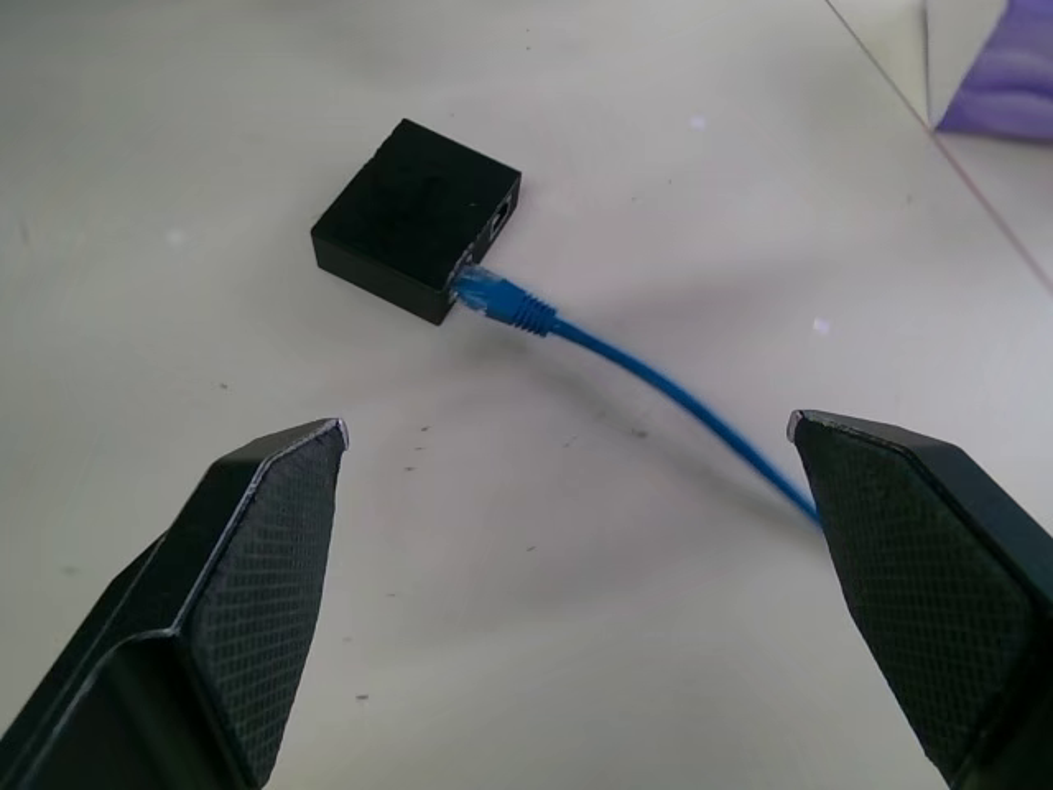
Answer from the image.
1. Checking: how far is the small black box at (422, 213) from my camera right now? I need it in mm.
189 millimeters
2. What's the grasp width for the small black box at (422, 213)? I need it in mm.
44 millimeters
